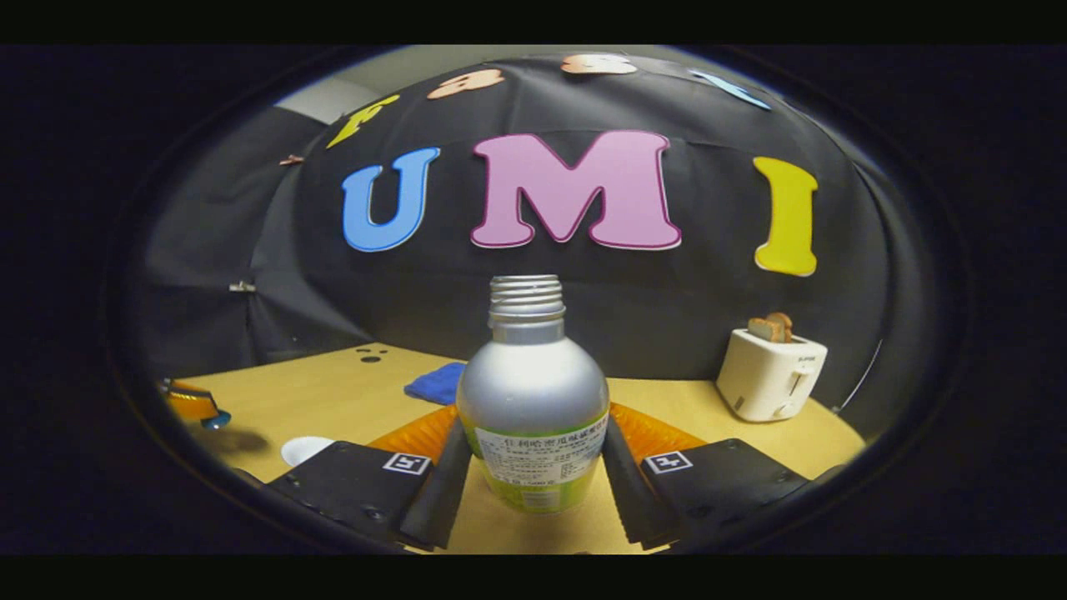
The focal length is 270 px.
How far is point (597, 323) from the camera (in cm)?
49.7
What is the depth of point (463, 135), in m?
0.428
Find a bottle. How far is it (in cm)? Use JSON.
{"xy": [531, 394], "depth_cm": 9.4}
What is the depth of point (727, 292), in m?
0.399
